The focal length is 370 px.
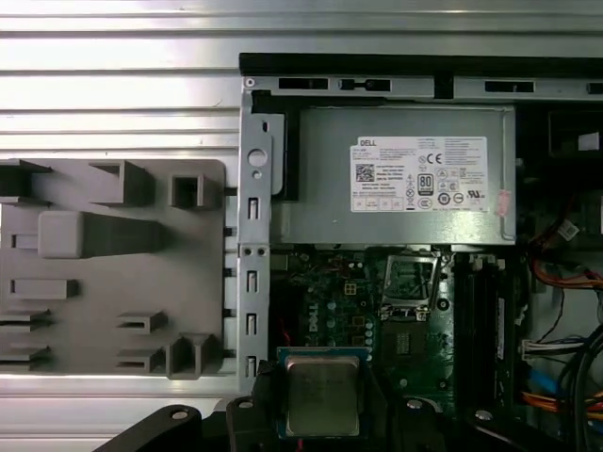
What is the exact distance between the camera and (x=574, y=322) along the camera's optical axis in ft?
1.183

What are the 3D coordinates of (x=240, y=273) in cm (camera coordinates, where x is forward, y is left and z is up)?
(19.3, 3.2, -2.2)

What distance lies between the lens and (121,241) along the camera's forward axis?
10.98 inches

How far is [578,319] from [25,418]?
0.549m

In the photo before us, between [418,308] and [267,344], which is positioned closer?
[267,344]

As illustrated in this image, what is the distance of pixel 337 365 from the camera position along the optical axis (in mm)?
148

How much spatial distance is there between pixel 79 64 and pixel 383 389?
0.416m

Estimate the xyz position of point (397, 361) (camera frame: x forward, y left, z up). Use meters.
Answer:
(0.346, -0.089, -0.122)

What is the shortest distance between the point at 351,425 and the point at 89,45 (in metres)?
0.418

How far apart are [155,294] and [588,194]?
38.9cm

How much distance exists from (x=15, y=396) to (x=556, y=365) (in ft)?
1.676

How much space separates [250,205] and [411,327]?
8.84 inches

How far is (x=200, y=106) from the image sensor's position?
0.370 m

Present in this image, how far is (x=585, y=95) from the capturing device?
201 millimetres

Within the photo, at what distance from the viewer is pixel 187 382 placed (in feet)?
1.181

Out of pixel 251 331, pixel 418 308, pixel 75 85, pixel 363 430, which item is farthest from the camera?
pixel 75 85

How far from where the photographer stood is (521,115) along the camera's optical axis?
0.217 meters

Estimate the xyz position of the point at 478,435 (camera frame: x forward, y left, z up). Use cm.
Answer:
(10.0, -4.8, -5.5)

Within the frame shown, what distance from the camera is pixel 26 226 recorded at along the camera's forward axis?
360 millimetres

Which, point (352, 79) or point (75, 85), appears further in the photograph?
point (75, 85)

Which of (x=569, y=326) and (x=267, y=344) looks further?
(x=569, y=326)

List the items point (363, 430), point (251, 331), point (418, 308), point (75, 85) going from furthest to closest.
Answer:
point (75, 85) > point (418, 308) > point (251, 331) > point (363, 430)

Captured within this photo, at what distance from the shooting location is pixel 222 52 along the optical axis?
0.371 meters
